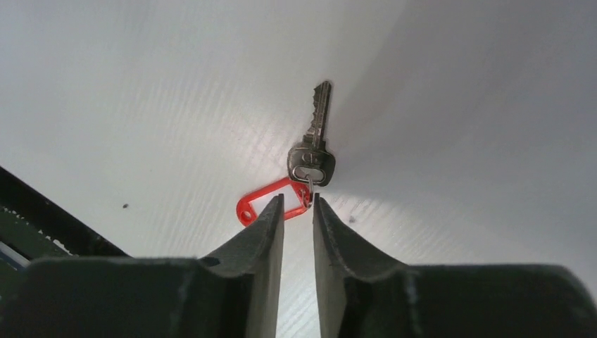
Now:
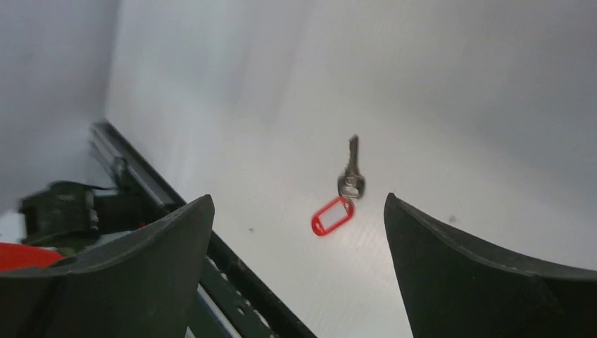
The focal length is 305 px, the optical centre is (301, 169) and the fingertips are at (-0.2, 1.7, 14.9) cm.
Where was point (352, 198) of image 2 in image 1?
[312, 184]
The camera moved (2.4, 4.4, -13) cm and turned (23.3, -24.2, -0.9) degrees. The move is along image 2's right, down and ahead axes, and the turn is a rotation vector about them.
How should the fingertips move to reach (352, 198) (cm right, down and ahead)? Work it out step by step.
In image 1: (312, 184)
Lens distortion: small
Without the rotation = (312, 184) rotated by (-23.3, 24.2, 0.9) degrees = (463, 333)
Parallax in y = 333 - 198 = 135 px
Pixels from centre = 333 - 169 = 164 px
Depth = (focal length * move down - pixels from centre * move ahead) / parallax = (305 * 4.4 - 164 * (-13)) / 135 = (1342 - (-2132)) / 135 = 3474 / 135 = 25.7 cm
Right of the camera = (x - centre x) * depth / focal length = (352 - 301) * 25.7 / 305 = 4.3 cm
Down from the camera = (y - centre y) * depth / focal length = (198 - 169) * 25.7 / 305 = 2.4 cm
From the fingertips = (right, down, depth) - fingertips = (4.3, 2.4, 25.7) - (-0.2, 1.7, 14.9) = (4.5, 0.7, 10.8) cm
Would closing now pinch that exact spot? no
